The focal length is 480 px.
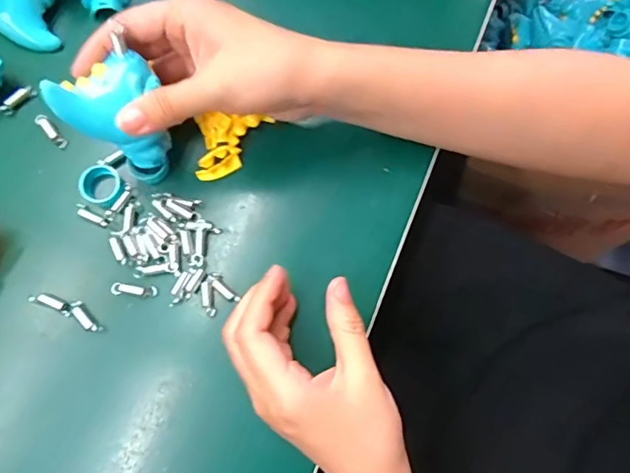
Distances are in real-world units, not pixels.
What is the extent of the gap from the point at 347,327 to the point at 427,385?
153 millimetres

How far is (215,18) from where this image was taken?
25.6cm

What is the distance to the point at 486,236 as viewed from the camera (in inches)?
18.61

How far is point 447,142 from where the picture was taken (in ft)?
1.028

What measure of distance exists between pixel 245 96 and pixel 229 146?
72mm

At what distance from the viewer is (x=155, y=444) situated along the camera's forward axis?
0.933 feet

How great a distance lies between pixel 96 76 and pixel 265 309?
0.512 ft

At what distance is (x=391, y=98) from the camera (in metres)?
0.278

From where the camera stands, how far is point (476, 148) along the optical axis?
317mm

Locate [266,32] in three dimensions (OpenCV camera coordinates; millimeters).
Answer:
(-26, -108, 258)

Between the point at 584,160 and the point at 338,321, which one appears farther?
the point at 584,160

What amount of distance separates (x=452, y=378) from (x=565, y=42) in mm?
503

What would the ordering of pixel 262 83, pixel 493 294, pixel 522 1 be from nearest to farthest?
1. pixel 262 83
2. pixel 493 294
3. pixel 522 1

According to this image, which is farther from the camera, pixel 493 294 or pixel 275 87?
pixel 493 294

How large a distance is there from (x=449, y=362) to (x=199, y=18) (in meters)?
0.304

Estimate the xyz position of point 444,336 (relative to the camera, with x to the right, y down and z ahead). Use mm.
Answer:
(107, 83, 398)

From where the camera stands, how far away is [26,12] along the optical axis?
33.0 centimetres

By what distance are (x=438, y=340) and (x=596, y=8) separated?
58.4 cm

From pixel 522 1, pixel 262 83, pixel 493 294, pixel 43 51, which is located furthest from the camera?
pixel 522 1

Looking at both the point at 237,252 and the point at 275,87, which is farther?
the point at 237,252

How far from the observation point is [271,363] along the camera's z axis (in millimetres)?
238

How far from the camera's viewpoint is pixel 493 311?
0.413m

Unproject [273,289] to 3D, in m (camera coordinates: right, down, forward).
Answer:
(-0.023, 0.029, 0.256)
